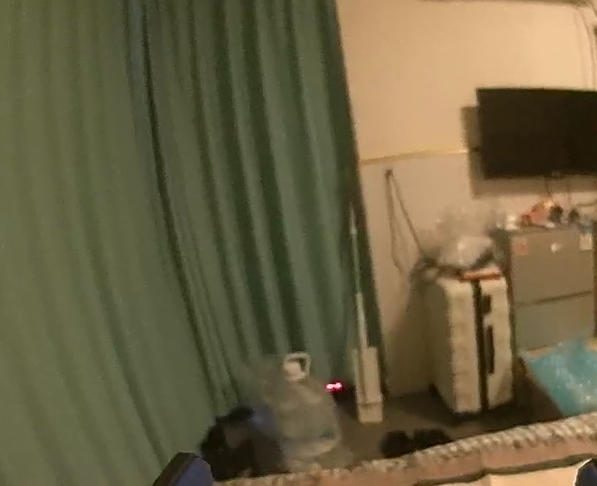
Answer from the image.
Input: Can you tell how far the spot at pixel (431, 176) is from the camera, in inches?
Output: 83.1 inches.
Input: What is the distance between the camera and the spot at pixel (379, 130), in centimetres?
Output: It's 213.1 centimetres away.
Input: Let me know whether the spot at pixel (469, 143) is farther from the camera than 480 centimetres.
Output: No
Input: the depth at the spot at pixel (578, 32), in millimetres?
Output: Estimated at 1945 millimetres.
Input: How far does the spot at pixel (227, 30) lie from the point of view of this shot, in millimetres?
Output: Roughly 2145 millimetres.
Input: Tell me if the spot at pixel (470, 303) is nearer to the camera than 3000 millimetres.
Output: Yes
